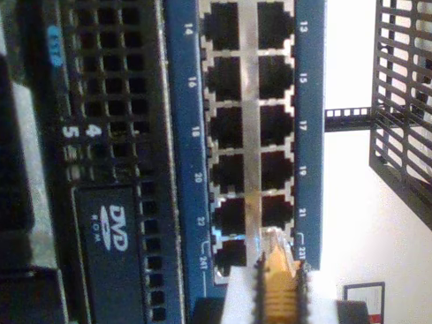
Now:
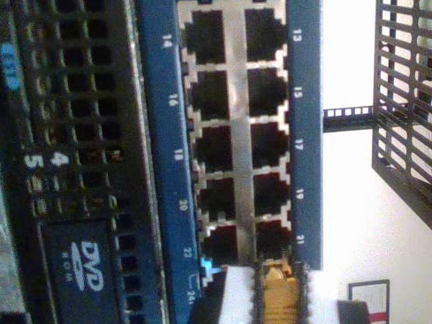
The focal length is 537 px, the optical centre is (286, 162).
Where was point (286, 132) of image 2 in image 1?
[292, 114]
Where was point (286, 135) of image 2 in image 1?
[292, 117]
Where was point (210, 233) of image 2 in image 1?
[221, 204]
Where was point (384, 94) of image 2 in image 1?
[382, 94]
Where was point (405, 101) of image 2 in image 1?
[403, 100]
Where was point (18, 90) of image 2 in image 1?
[60, 67]
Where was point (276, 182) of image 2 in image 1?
[281, 159]
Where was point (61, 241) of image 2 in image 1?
[91, 205]
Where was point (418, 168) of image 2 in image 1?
[413, 165]
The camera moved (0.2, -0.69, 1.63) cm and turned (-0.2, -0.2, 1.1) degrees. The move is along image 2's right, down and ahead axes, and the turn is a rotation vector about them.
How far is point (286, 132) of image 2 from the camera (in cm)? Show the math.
In image 1: (292, 114)
Lens distortion: small
With the camera's turn undone = (292, 114) rotated by (0.2, 0.2, -1.1) degrees = (293, 112)
Shift in y = 112 - 132 = -20 px
Pixels from centre = 112 - 162 = -50 px
Depth = (focal length · move down - pixels from centre · move ahead) / shift = (537 · (-0.69) - (-50) · 1.63) / (-20) = (-370.53 - (-81.5)) / (-20) = -289.03 / (-20) = 14.5 cm
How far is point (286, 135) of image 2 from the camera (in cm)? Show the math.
In image 1: (292, 117)
Lens distortion: small
With the camera's turn undone = (292, 117) rotated by (0.2, 0.2, -1.1) degrees = (293, 115)
Shift in y = 115 - 135 = -20 px
Pixels from centre = 115 - 162 = -47 px
Depth = (focal length · move down - pixels from centre · move ahead) / shift = (537 · (-0.69) - (-47) · 1.63) / (-20) = (-370.53 - (-76.61)) / (-20) = -293.92 / (-20) = 14.7 cm
